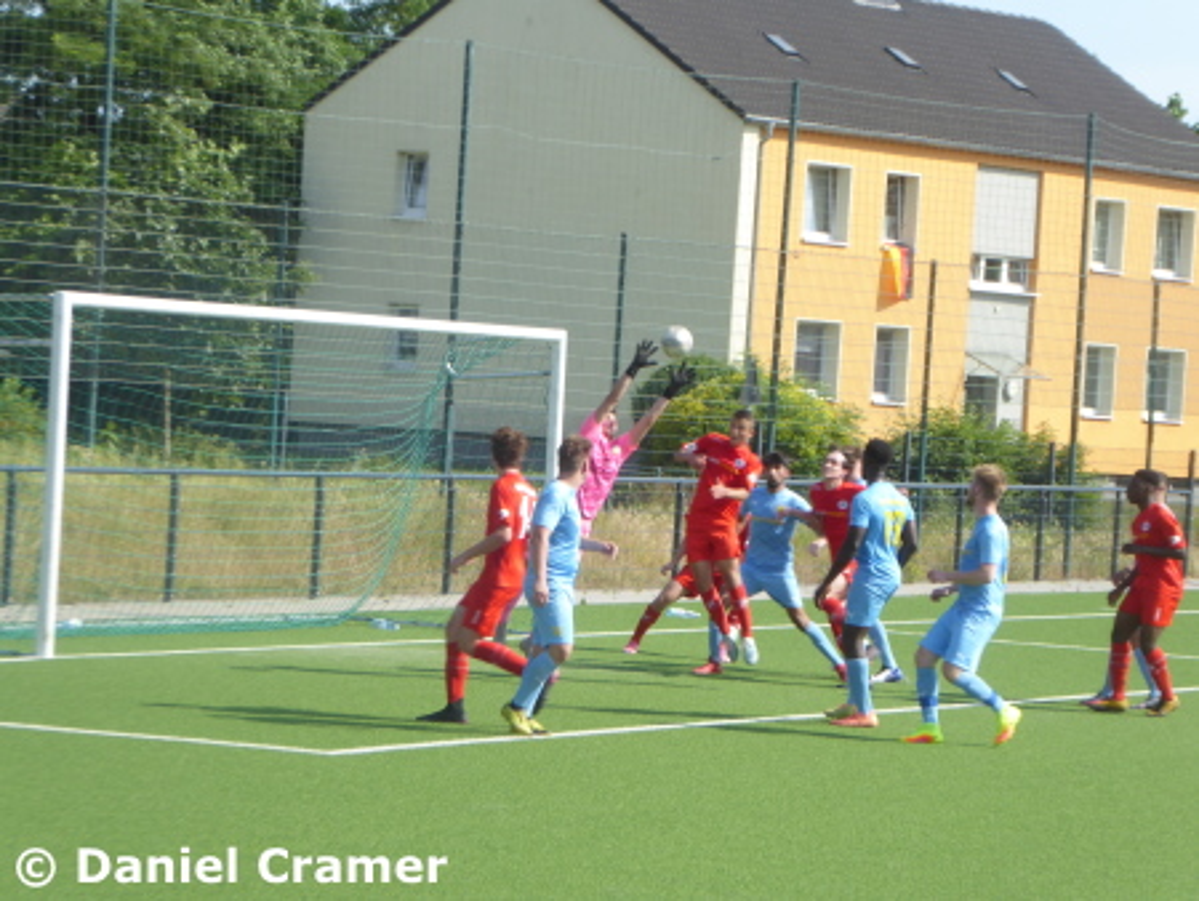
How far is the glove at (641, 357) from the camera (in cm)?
3880.0
